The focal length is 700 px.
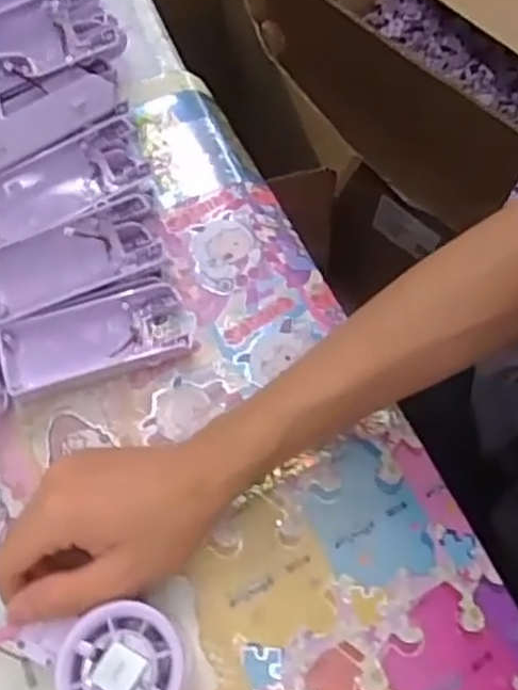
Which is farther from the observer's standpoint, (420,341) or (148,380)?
(148,380)

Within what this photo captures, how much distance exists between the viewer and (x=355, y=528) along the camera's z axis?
40.8 cm

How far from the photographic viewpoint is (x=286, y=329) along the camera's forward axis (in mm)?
453

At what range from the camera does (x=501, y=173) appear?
0.726 metres

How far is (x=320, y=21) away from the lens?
0.747 metres

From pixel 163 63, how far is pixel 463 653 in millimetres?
448

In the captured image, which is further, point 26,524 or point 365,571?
point 365,571

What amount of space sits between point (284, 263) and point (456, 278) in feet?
0.473

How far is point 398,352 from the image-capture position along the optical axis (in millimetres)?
364

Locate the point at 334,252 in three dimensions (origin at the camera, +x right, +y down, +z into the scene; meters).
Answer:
(0.113, -0.140, 1.043)

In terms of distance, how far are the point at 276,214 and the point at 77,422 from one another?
0.198 meters

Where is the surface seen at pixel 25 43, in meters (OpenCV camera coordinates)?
(-0.149, -0.192, 0.443)

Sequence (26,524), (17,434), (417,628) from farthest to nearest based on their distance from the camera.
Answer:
(17,434), (417,628), (26,524)

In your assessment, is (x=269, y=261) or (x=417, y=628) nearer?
(x=417, y=628)

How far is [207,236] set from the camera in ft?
1.556

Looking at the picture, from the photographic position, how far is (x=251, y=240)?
47.5cm

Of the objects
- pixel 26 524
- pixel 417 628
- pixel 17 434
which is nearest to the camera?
pixel 26 524

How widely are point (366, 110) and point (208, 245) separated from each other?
0.412 meters

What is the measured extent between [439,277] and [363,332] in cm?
5.0

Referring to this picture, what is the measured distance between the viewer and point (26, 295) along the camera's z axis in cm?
43.8

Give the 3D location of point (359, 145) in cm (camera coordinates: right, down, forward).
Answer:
(12.4, -24.7, 84.8)

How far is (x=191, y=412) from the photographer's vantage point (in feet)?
1.421

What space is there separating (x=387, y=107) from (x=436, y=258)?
44.1 cm
